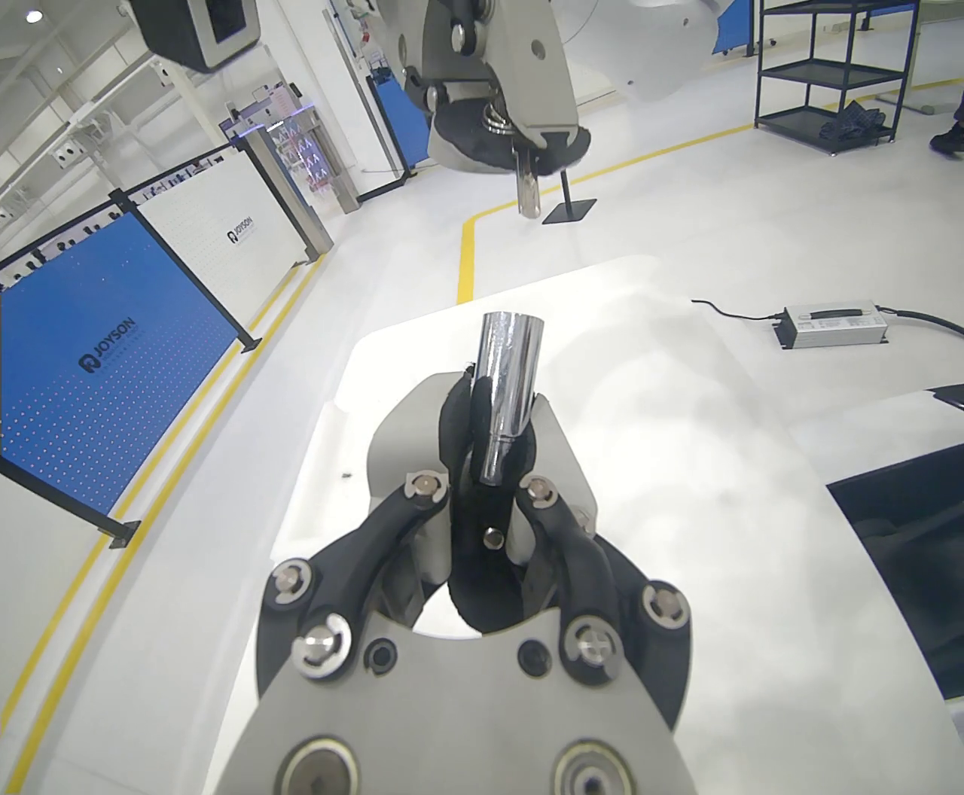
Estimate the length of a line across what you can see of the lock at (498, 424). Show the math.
Physical size ≈ 5.2 cm
Endpoints: (490, 486), (514, 313)
Size in the image = sqrt((514 - 490)^2 + (486 - 313)^2) = 175 px
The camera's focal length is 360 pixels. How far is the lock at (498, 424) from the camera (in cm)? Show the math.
Depth = focal length * physical size / size in the image = 360 * 5.2 / 175 = 10.7 cm
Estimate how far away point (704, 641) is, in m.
0.262
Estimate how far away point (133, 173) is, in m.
4.357
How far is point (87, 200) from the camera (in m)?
3.854
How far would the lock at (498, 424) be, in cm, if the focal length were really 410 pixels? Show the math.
Depth = focal length * physical size / size in the image = 410 * 5.2 / 175 = 12.2 cm
